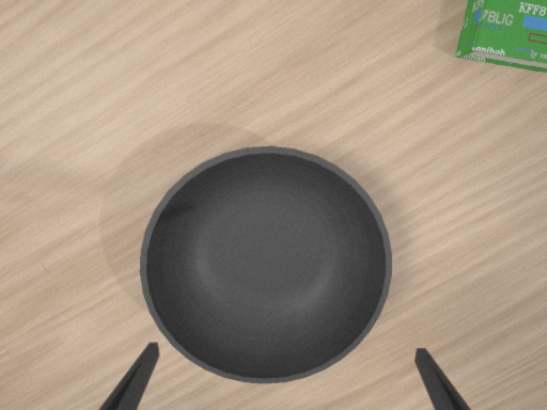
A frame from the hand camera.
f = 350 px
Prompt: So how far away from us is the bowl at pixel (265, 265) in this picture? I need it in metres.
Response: Looks like 0.196 m.

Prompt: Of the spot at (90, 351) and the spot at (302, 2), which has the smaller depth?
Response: It's the spot at (302, 2).

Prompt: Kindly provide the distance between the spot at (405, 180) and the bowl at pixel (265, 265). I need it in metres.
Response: Roughly 0.090 m in a straight line.

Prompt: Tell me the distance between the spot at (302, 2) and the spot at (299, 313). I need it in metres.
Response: Roughly 0.161 m.

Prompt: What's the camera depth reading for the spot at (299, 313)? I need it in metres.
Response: 0.197 m from the camera.

